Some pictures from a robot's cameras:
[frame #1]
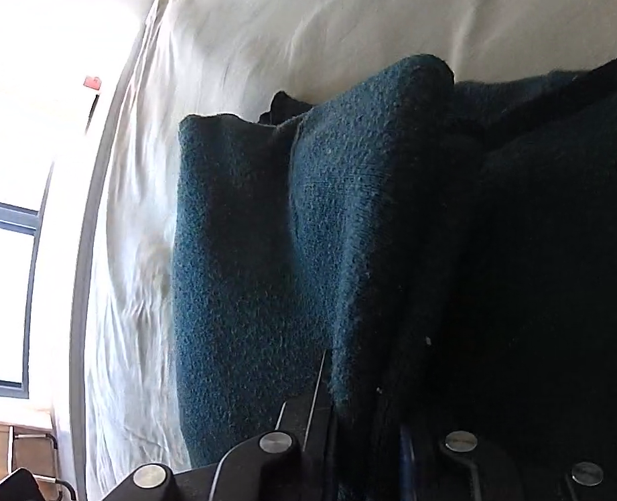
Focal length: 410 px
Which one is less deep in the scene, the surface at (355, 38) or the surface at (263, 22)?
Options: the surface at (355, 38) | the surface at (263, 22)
the surface at (355, 38)
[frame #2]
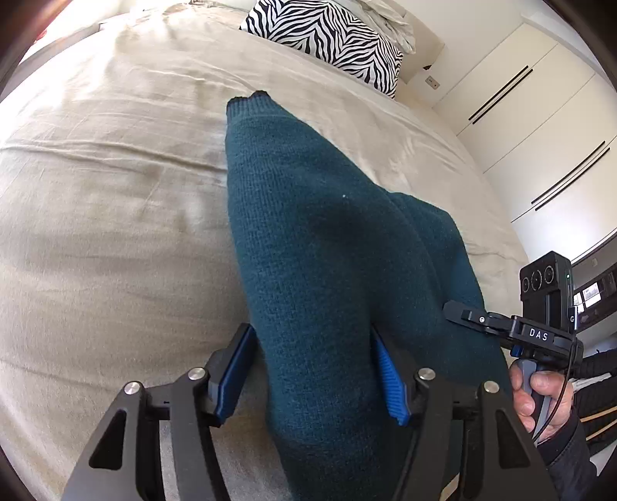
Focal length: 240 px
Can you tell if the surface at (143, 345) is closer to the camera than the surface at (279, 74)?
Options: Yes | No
Yes
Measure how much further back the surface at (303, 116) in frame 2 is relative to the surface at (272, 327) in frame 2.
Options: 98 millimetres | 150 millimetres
150 millimetres
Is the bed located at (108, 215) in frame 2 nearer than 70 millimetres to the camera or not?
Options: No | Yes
No
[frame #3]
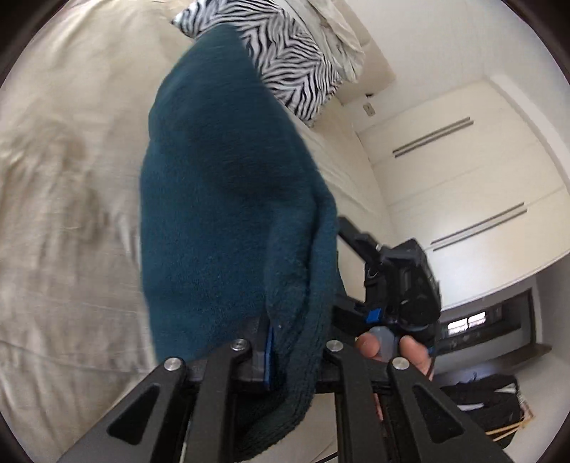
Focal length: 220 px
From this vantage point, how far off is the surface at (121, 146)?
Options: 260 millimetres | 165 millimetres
165 millimetres
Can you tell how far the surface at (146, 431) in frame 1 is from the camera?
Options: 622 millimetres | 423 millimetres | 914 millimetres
423 millimetres
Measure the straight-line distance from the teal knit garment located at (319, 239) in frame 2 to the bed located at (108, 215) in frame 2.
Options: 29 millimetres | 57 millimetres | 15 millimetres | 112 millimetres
112 millimetres
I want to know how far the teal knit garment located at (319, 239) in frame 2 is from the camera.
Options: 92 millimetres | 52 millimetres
92 millimetres
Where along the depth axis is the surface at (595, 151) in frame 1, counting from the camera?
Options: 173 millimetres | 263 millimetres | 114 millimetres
114 millimetres
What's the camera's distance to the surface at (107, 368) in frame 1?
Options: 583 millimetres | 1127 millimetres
583 millimetres
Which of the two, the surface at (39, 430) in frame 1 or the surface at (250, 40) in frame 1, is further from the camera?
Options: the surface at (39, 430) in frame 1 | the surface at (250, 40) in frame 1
the surface at (39, 430) in frame 1
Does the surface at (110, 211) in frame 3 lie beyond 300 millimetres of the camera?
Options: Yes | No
No
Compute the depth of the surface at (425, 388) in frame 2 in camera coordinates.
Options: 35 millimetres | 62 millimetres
62 millimetres
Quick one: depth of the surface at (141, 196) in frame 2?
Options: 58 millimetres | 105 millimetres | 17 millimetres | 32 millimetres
105 millimetres
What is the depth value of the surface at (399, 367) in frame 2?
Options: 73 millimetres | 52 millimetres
73 millimetres
